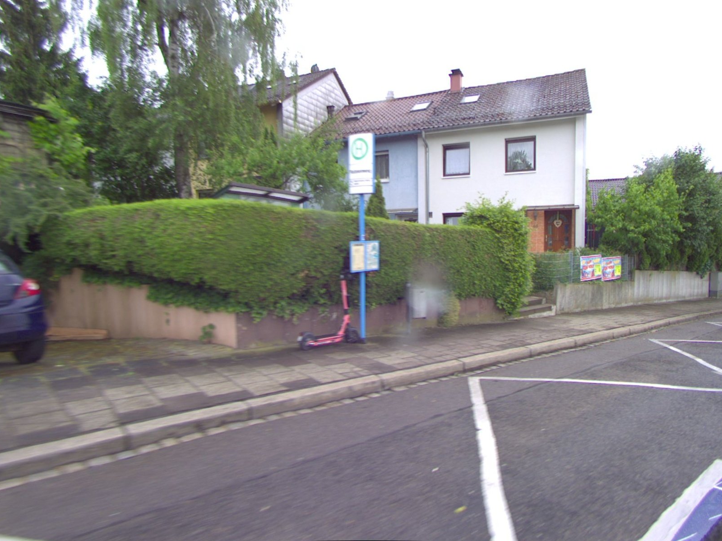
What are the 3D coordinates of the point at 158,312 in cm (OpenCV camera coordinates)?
(-335, 66, 748)

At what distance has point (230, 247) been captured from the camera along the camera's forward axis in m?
5.94

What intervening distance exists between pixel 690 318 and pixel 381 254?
1086cm

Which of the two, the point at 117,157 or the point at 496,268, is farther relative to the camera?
the point at 117,157

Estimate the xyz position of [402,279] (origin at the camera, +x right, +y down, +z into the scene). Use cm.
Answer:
(77, 16, 822)

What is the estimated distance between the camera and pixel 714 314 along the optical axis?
14.1 m

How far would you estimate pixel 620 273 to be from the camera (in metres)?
14.7

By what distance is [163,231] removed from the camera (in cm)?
630

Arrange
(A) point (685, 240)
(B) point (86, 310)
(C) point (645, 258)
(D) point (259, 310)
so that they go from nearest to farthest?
(D) point (259, 310)
(B) point (86, 310)
(C) point (645, 258)
(A) point (685, 240)

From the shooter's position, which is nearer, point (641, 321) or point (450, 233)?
point (450, 233)

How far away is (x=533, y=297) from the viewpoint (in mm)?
12043

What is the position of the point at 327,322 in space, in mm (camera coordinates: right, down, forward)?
(-552, 830, 7512)

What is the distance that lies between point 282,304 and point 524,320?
250 inches

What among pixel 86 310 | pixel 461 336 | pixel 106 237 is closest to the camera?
pixel 106 237

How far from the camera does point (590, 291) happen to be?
1313 cm

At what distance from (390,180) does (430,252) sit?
37.5 feet

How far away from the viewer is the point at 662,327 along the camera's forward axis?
36.2ft

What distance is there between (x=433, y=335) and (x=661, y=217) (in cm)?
1171

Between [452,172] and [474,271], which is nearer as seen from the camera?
[474,271]

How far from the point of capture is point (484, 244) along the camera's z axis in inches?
388

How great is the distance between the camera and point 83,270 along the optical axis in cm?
865

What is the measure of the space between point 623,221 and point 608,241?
979 millimetres

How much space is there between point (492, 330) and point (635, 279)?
9.45 metres
